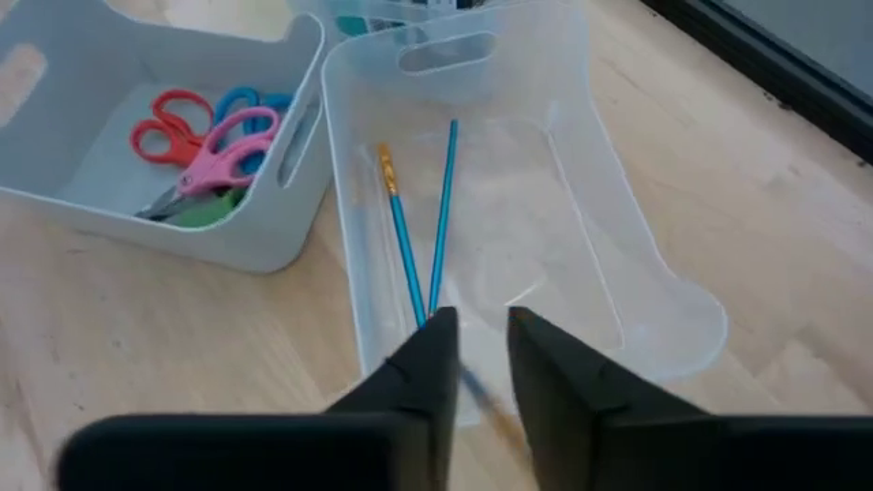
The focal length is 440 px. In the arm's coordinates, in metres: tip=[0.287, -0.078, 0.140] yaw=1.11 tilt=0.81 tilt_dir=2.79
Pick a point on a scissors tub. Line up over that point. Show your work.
Scissors tub: at (74, 171)
Spot straight below the gripper: (489, 395)
Error right in the image ≈ -0.275 m
Error up in the image ≈ 0.145 m
Image right, in the arm's axes = (cos(yaw), sin(yaw)) = (cos(1.11), sin(1.11)) = (0.445, 0.896)
Image up, in the arm's axes = (-sin(yaw), cos(yaw)) = (-0.896, 0.445)
Move = error right × image right + error up × image up = -0.275 × (0.445, 0.896) + 0.145 × (-0.896, 0.445) = (-0.252, -0.182) m
Target = tip + move = (0.287, -0.078) + (-0.252, -0.182) = (0.035, -0.260) m
Length of the move = √((-0.252)² + (-0.182)²) = 0.311 m
Already lined up (within 0.02 m)? 0.311 ≥ 0.02, so no
